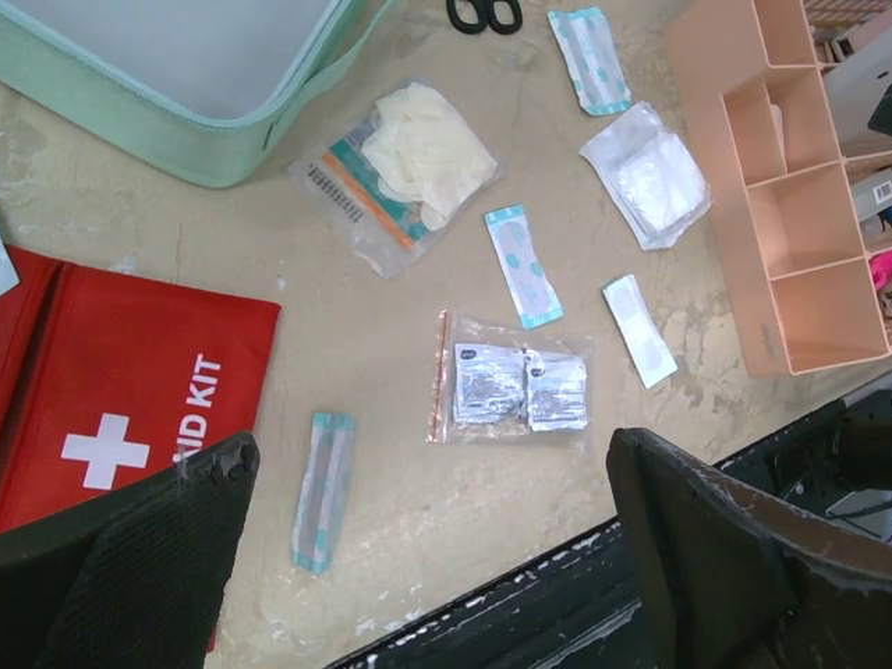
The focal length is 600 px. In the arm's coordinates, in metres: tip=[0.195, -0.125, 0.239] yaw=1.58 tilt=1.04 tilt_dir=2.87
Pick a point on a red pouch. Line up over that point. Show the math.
Red pouch: at (116, 372)
Going straight down, the gripper lands at: (290, 434)
Offset right in the image: about -0.091 m
Offset up in the image: about 0.030 m
Image right, in the arm's axes = (cos(yaw), sin(yaw)) = (cos(1.58), sin(1.58)) = (-0.009, 1.000)
Image up, in the arm's axes = (-sin(yaw), cos(yaw)) = (-1.000, -0.009)
Move = offset right * image right + offset up * image up = -0.091 * (-0.009, 1.000) + 0.030 * (-1.000, -0.009) = (-0.029, -0.091) m
Goal = tip + move = (0.195, -0.125) + (-0.029, -0.091) = (0.166, -0.216) m
Distance to move = sqrt((-0.029)^2 + (-0.091)^2) = 0.096 m
Lined up to begin with (within 0.02 m)? 0.096 >= 0.02, so no
